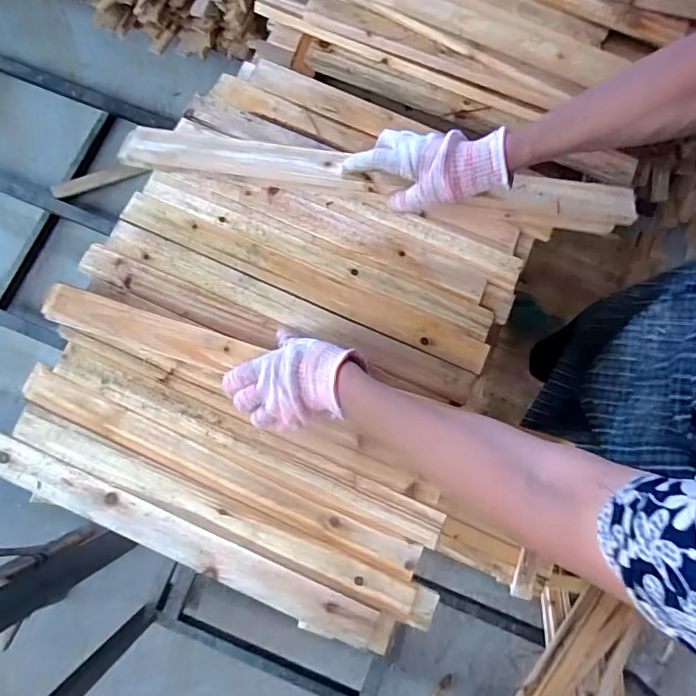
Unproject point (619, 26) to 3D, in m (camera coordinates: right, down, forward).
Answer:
(0.332, -0.394, 0.568)

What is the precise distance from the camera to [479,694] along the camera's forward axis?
5.704 ft

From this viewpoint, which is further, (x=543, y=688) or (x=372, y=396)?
(x=543, y=688)

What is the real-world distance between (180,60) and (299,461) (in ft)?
6.34

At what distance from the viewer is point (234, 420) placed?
56.7 centimetres

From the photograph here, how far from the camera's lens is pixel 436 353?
59.2 cm

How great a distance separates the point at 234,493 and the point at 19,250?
1.81 metres

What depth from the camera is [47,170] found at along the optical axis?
1.99 meters

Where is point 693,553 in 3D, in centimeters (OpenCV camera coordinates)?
(16.2, 9.6, 22.7)

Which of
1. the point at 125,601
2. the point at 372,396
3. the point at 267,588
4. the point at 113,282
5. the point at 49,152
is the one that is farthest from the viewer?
the point at 49,152

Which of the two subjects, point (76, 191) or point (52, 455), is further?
point (76, 191)

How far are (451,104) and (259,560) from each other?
653 millimetres

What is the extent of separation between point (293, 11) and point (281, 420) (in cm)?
58.2

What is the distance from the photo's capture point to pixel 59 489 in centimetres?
54.9

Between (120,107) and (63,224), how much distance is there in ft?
1.71

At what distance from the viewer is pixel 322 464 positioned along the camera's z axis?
56.5cm

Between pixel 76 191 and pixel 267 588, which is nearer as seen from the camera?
pixel 267 588

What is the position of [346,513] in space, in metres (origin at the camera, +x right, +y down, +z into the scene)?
(-0.002, 0.192, 0.559)

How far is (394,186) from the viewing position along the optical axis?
0.54 meters

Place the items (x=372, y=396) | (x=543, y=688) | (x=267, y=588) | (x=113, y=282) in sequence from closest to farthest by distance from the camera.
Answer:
(x=372, y=396) → (x=267, y=588) → (x=113, y=282) → (x=543, y=688)

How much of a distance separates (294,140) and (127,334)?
0.34 metres

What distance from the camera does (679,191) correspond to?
144.9 centimetres

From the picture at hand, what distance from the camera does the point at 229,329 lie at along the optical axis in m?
0.58
